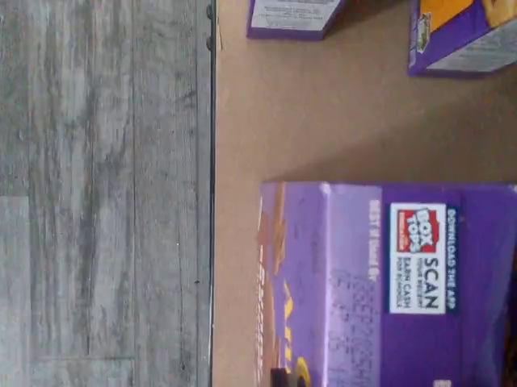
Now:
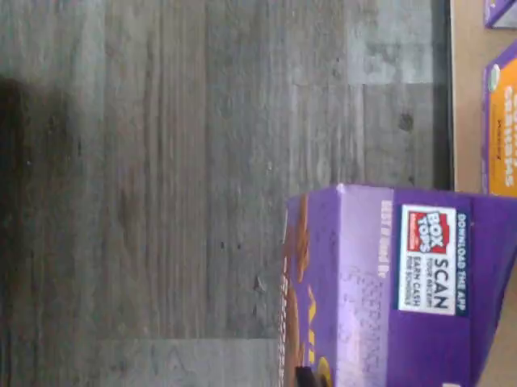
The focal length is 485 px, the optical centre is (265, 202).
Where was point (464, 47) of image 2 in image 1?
out of view
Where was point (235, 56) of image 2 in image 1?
out of view
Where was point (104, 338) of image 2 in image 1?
out of view
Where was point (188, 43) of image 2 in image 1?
out of view
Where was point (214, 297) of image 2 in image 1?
out of view
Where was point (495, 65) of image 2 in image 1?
out of view
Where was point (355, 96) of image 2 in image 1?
out of view
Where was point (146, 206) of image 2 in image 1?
out of view
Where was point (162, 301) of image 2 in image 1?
out of view
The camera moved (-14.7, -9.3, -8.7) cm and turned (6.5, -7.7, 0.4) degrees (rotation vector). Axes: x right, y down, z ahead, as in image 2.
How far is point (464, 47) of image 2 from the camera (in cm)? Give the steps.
In image 1: out of view, so can't triangulate
Depth ≈ 41.2 cm
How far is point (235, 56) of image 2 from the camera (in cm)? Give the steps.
In image 1: out of view, so can't triangulate
Depth ≈ 48.9 cm
